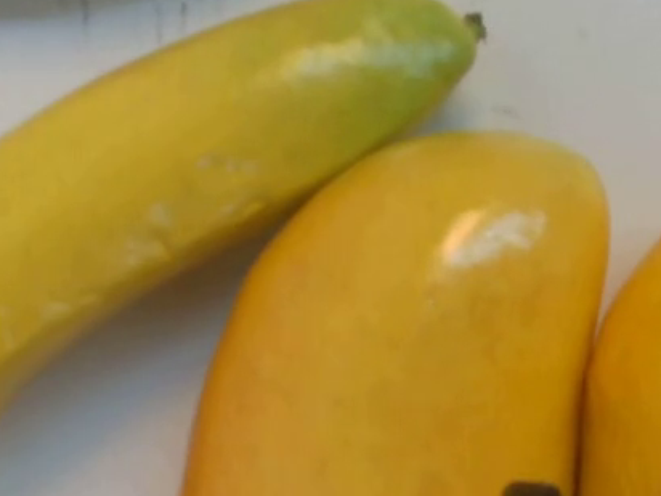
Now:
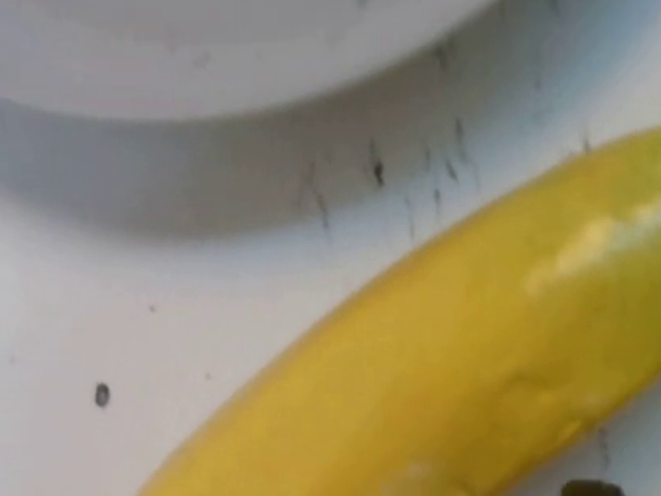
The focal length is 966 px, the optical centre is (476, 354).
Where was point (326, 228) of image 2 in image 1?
[85, 21]
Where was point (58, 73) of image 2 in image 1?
out of view
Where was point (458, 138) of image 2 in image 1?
out of view
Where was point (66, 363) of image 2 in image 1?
out of view
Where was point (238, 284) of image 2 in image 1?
[4, 63]
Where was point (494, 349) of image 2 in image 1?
[196, 132]
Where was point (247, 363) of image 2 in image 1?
[9, 134]
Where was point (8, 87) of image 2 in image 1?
out of view
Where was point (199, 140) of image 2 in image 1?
out of view
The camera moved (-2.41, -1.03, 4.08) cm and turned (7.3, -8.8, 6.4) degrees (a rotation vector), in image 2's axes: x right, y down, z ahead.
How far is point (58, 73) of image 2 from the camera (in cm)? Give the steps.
Same point in image 1: out of view, so can't triangulate
Depth ≈ 15.7 cm
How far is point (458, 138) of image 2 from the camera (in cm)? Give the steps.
Same point in image 1: out of view, so can't triangulate
Depth ≈ 14.9 cm
